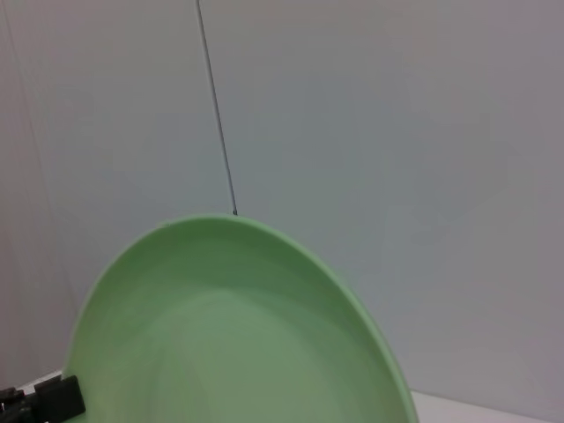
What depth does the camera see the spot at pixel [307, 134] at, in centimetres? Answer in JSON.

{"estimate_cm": 41.8}

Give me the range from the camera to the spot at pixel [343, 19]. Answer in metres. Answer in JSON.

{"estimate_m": 0.375}

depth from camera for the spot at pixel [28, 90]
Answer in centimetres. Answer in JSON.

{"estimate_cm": 60.5}

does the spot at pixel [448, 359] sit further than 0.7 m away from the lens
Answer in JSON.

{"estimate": false}

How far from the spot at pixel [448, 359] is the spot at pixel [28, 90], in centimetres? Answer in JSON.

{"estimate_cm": 52.1}

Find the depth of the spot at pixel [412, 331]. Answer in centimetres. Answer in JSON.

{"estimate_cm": 40.4}

